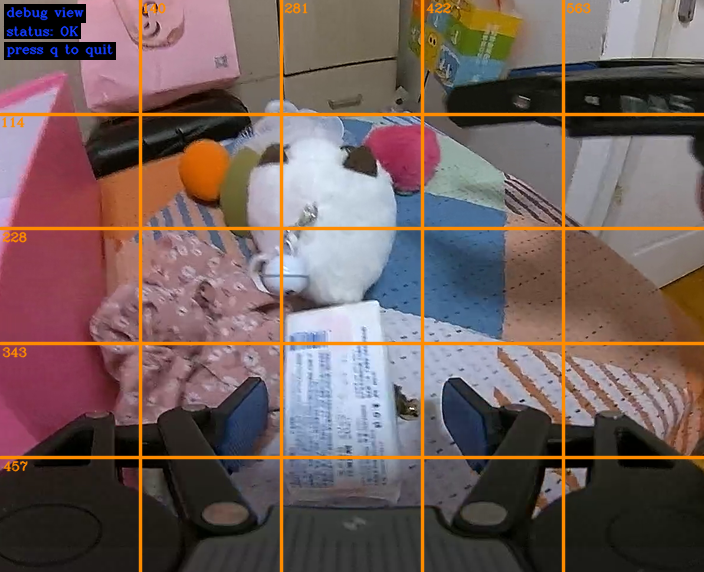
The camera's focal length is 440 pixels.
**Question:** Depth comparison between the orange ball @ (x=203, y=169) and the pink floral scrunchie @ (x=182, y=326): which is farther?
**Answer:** the orange ball

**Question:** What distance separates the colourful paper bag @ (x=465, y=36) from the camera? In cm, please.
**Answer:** 70.6 cm

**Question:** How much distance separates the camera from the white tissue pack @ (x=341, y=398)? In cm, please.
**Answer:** 16.1 cm

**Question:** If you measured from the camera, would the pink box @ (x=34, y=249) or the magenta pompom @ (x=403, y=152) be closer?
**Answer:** the pink box

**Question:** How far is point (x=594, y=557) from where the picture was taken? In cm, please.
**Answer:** 4.4 cm

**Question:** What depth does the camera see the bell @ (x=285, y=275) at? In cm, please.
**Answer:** 18.4 cm

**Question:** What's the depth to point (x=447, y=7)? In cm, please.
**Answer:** 72.6 cm

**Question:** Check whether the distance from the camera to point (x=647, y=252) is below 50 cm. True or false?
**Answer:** false

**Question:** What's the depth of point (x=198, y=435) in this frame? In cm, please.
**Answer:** 9.0 cm

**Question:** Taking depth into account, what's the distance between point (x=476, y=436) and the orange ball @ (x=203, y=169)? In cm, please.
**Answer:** 25.7 cm

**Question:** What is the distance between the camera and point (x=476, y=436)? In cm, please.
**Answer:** 11.3 cm

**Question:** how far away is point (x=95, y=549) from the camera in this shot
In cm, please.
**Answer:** 4.5 cm

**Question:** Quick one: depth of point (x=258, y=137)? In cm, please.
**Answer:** 28.0 cm

